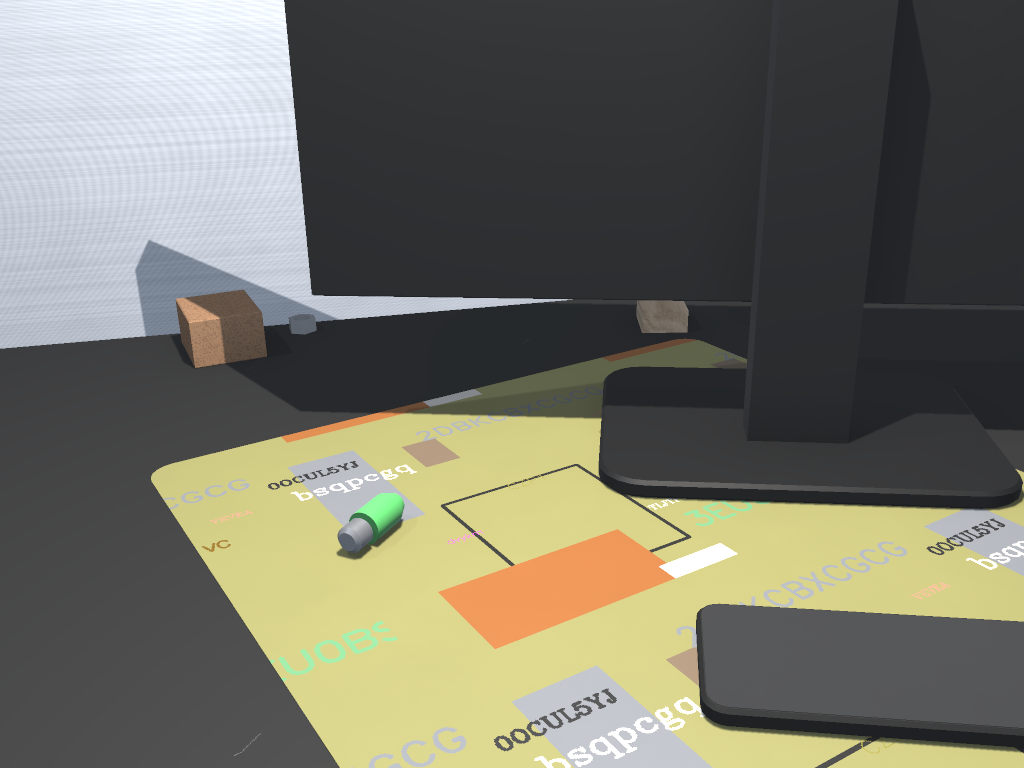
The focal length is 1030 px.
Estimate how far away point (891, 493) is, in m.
0.52
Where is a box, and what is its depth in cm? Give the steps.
Location: (221, 328)
Endpoints: (181, 334), (262, 322)
Apparent size = √((262 - 181)² + (334 - 322)²) = 82 px
Physical size ≈ 5.8 cm
Distance = focal length · physical size / apparent size = 1030 · 5.8 / 82 = 72.9 cm
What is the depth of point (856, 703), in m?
0.38
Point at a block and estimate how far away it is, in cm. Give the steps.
Location: (662, 316)
Endpoints: (637, 316), (687, 316)
Apparent size = 687 - 637 = 50 px
Physical size ≈ 3.8 cm
Distance = focal length · physical size / apparent size = 1030 · 3.8 / 50 = 78.3 cm
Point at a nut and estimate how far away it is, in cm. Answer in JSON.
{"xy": [302, 324], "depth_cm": 79.3}
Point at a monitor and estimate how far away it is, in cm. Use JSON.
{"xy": [691, 207], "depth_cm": 56.1}
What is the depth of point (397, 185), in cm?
57.3
